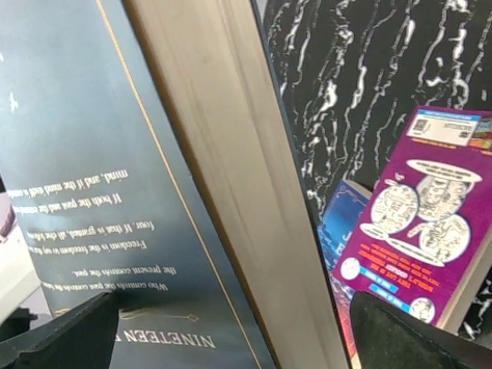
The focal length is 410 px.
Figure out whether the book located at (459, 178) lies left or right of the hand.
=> right
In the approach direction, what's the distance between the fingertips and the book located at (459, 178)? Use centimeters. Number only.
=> 19.1
